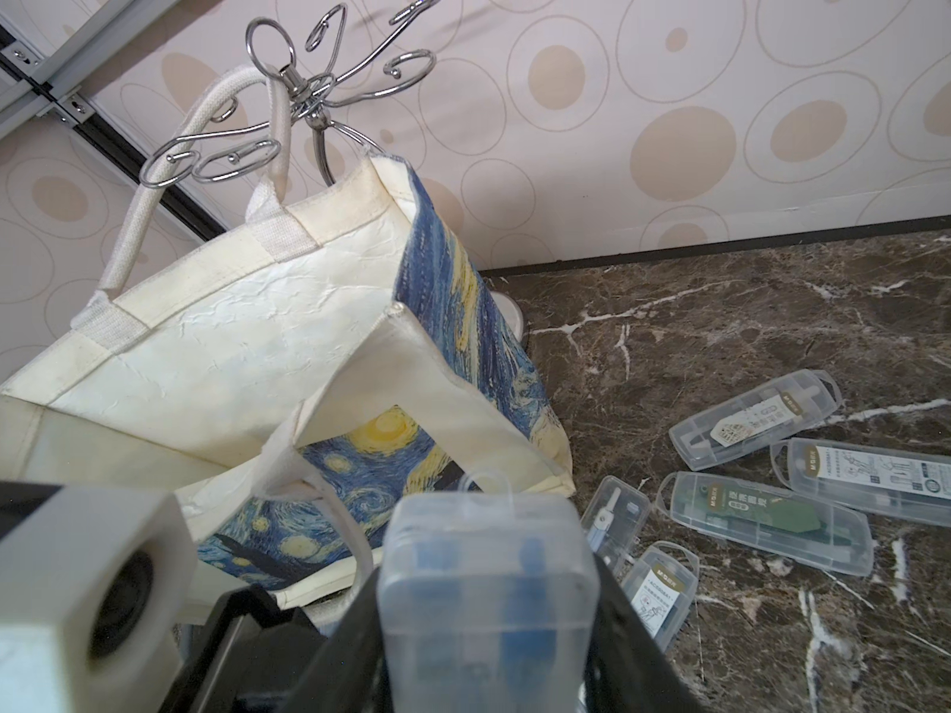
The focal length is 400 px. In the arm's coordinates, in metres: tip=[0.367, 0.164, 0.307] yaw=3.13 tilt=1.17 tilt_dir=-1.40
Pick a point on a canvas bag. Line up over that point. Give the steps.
Canvas bag: at (324, 340)
Spot straight below the gripper: (489, 581)
Gap right in the picture ≈ -0.198 m
Gap up in the picture ≈ 0.208 m
Picture right, in the arm's axes = (cos(yaw), sin(yaw)) = (cos(3.13), sin(3.13)) = (-1.000, 0.012)
Picture up, in the arm's axes = (-sin(yaw), cos(yaw)) = (-0.012, -1.000)
Move = gap right × picture right + gap up × picture up = -0.198 × (-1.000, 0.012) + 0.208 × (-0.012, -1.000) = (0.196, -0.210) m
Goal = tip + move = (0.367, 0.164) + (0.196, -0.210) = (0.563, -0.046) m
Distance to move = √(0.196² + (-0.210)²) = 0.287 m
Already lined up (within 0.02 m)? 0.287 ≥ 0.02, so no
